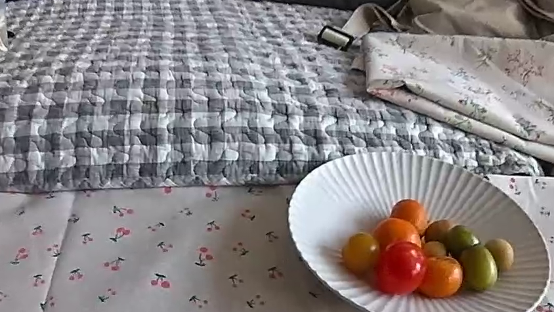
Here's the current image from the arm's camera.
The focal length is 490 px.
Q: A puck slides from the red tomato located at (400,267) horizontally toward the left border of the image. Will it go over the image's central vertical line?
A: yes
Q: Of the two sideways gaps around the red tomato located at (400,267), is the gap to the left border the smaller one?
A: no
